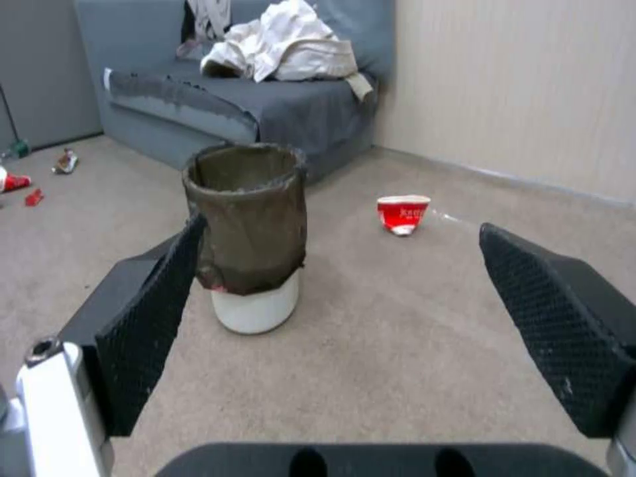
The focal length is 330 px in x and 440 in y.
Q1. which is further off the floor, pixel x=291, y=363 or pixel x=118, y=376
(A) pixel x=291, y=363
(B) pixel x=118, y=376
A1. B

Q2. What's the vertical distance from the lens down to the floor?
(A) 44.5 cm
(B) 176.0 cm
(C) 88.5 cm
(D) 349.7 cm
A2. A

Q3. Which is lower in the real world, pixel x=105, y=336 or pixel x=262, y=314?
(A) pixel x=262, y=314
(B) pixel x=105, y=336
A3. A

